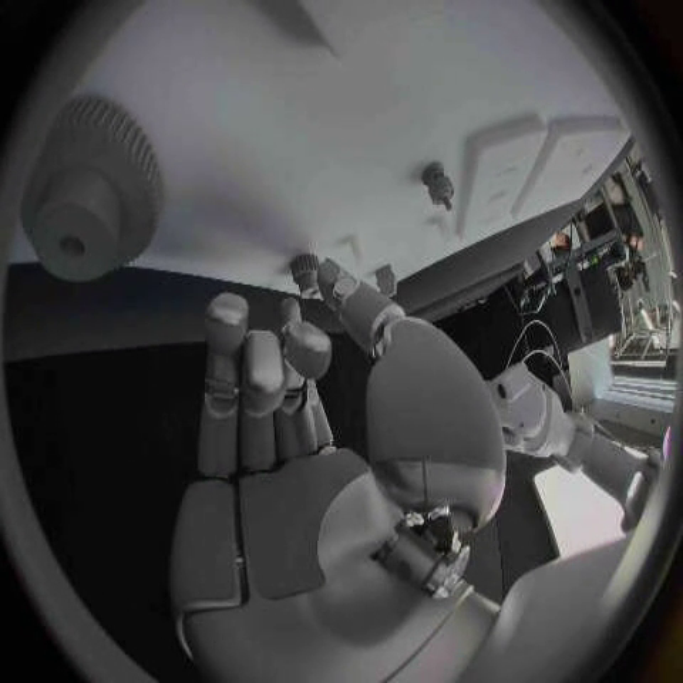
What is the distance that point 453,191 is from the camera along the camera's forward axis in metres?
0.080

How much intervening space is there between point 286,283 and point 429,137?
0.439 ft

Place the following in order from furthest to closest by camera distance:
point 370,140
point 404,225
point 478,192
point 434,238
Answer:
point 434,238, point 404,225, point 478,192, point 370,140

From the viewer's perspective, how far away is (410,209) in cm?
11.3

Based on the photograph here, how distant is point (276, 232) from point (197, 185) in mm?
50

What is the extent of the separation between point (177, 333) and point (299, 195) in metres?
0.191

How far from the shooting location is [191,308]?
143 mm

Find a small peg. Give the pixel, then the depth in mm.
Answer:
[303,265], 126 mm

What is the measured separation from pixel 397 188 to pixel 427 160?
0.022 meters

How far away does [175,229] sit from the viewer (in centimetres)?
6.4

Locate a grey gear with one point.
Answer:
(86,187)

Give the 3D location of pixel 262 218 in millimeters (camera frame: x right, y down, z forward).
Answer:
(-37, -49, 85)

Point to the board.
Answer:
[356,115]

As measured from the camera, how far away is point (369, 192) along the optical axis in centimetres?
9.1

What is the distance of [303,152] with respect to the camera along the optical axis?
0.199 feet

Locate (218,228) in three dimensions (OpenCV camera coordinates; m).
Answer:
(-0.057, -0.044, 0.077)

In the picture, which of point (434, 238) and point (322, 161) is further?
point (434, 238)

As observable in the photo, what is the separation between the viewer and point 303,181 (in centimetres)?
7.4

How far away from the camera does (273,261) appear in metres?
0.122
